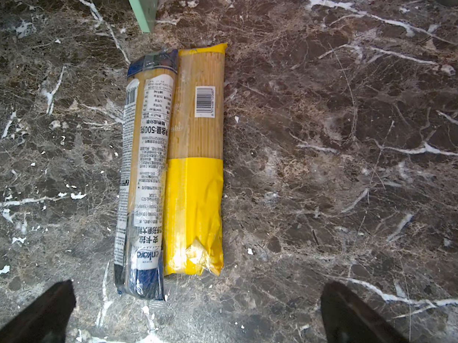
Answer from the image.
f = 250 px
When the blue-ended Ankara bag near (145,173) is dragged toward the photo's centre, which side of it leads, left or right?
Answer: right
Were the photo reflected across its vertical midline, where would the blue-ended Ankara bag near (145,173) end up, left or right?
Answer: right
